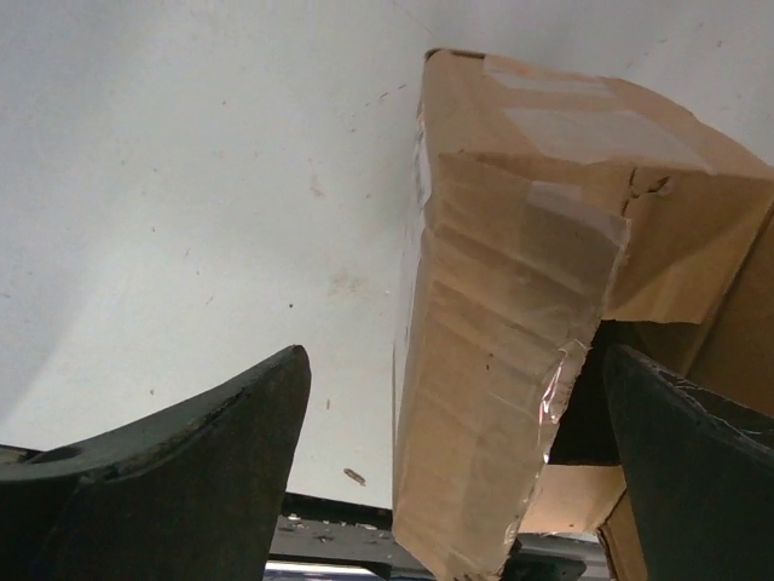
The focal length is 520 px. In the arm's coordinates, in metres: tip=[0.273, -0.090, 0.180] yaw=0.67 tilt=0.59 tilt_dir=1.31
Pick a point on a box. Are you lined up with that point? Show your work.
Box: pixel (708, 285)
Spot straight below the gripper: (307, 176)
Gap right in the picture ≈ 0.076 m
Gap up in the picture ≈ 0.012 m (measured in the arm's xy plane; from this camera angle, the point appears below the landing spot)
Picture right, in the arm's axes = (cos(yaw), sin(yaw)) = (cos(0.67), sin(0.67)) = (0.784, 0.621)
Picture up, in the arm's axes = (-sin(yaw), cos(yaw)) = (-0.621, 0.784)
Move = gap right × picture right + gap up × picture up = 0.076 × (0.784, 0.621) + 0.012 × (-0.621, 0.784) = (0.052, 0.057) m
Goal = tip + move = (0.273, -0.090) + (0.052, 0.057) = (0.325, -0.033) m
Length of the move = √(0.052² + 0.057²) = 0.077 m
Lined up (within 0.02 m)? 0.077 ≥ 0.02, so no
